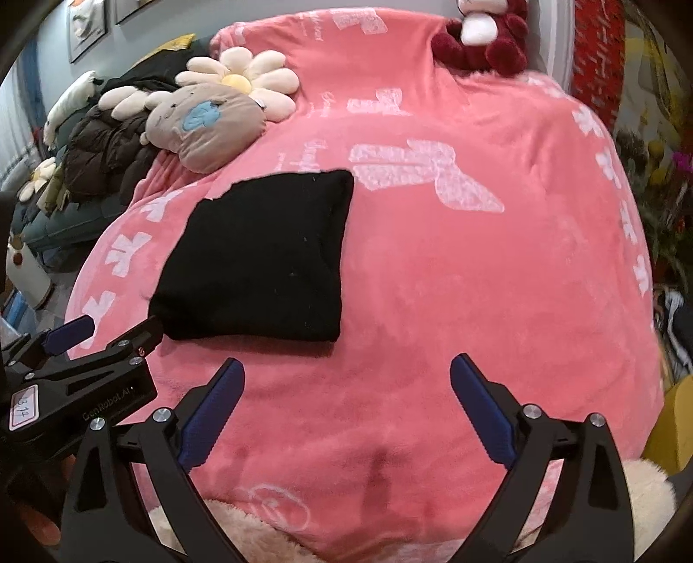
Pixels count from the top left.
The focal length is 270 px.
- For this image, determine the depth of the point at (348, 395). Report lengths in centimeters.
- About 19.6 cm
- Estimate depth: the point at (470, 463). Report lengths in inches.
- About 6.1 in
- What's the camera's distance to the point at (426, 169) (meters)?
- About 0.403 m
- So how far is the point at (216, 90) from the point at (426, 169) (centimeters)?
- About 67.3 cm
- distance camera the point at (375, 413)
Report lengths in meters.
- About 0.186 m
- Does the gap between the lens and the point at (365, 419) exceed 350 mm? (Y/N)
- N
